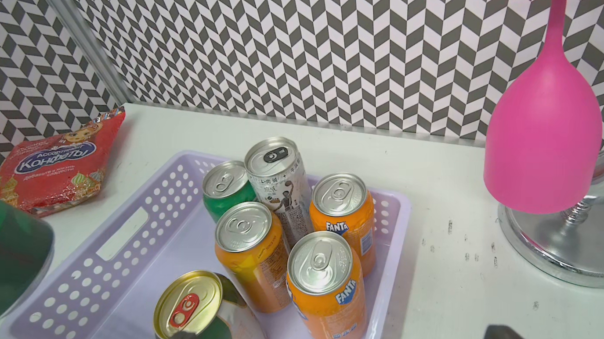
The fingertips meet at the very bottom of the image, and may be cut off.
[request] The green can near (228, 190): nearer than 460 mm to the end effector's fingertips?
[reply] Yes.
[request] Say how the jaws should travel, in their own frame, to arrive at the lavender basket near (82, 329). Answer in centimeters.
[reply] It's 28.0 cm left, 21.5 cm down and 16.1 cm forward in the gripper's frame.
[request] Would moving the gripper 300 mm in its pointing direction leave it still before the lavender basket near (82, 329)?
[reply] No.
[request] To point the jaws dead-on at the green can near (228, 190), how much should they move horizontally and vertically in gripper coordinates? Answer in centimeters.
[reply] In the gripper's own frame, pointing the fingers straight at the green can near (228, 190) calls for a shift of 10.2 cm left and 6.9 cm down.
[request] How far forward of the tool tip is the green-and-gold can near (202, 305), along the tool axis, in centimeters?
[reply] Estimated 9.9 cm.
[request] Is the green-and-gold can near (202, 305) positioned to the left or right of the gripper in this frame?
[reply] It's left for the green-and-gold can near (202, 305).
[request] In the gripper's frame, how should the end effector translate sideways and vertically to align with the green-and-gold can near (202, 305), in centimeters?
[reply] It's 9.7 cm left and 10.4 cm down.
